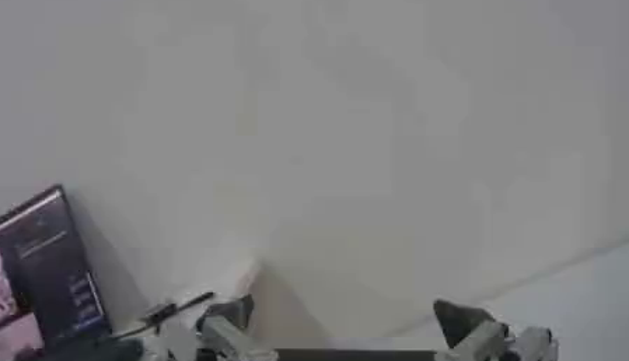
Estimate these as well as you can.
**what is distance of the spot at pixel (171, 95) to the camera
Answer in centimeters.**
69.3 centimeters

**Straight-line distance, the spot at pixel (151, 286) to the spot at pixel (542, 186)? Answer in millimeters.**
634 millimeters

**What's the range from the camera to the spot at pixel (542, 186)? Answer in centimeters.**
63.1 centimeters

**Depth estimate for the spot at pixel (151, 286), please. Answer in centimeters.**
78.3 centimeters

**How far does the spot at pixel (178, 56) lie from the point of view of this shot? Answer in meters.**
0.675 meters

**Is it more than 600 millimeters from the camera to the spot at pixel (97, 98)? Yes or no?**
yes

